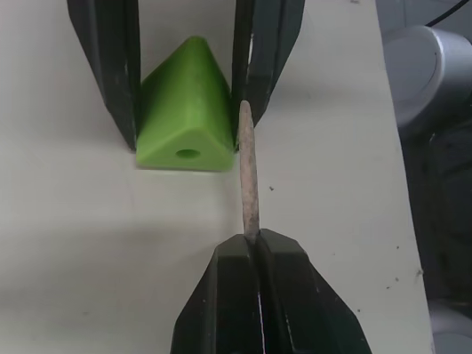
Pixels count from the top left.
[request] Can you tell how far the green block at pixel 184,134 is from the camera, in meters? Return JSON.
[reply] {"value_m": 0.092}
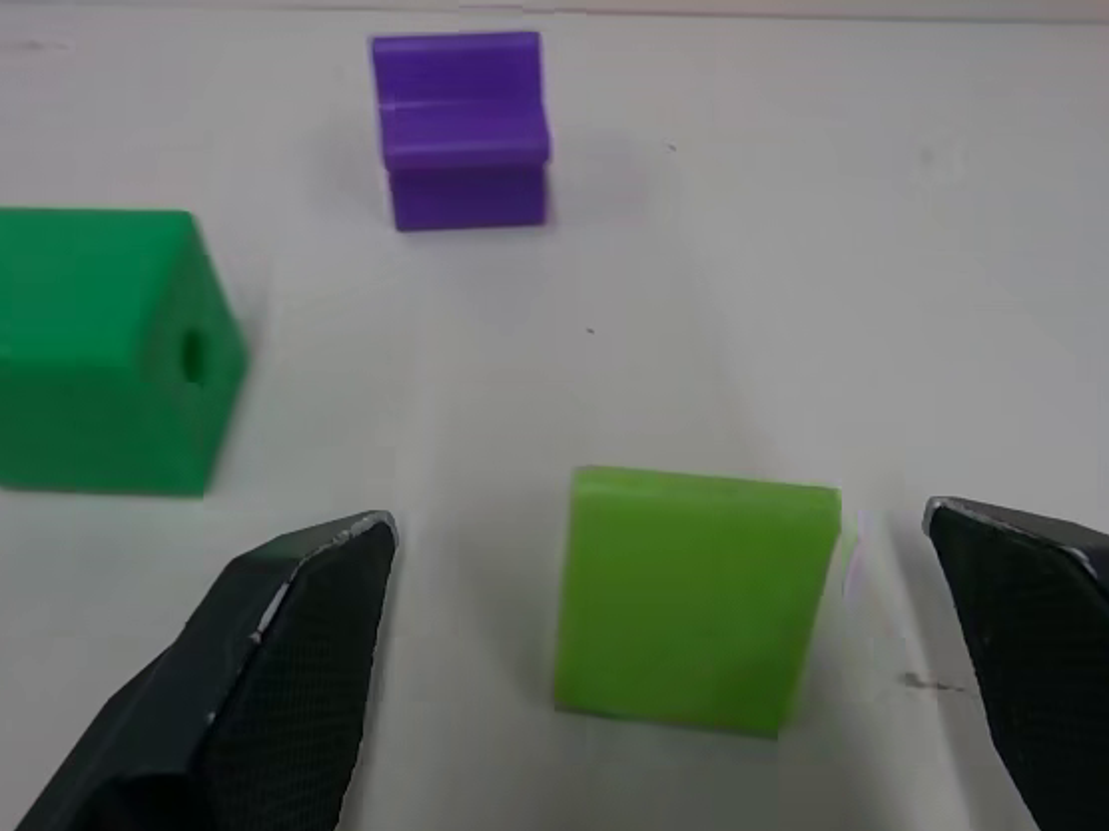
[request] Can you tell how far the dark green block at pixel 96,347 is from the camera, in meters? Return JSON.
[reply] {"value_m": 0.097}
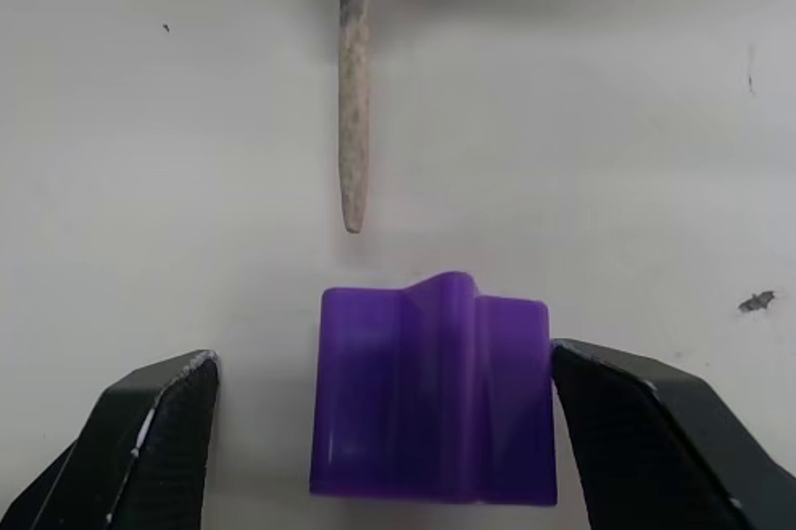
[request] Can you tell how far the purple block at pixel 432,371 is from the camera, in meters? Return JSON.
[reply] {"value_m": 0.087}
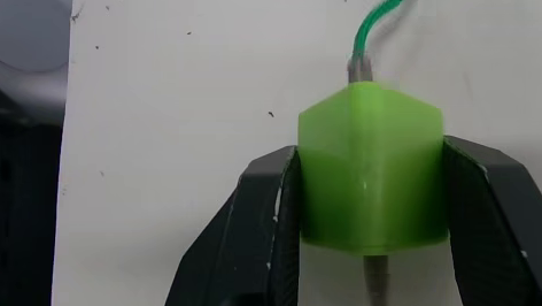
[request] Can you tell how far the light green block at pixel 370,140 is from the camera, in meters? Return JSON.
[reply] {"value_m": 0.081}
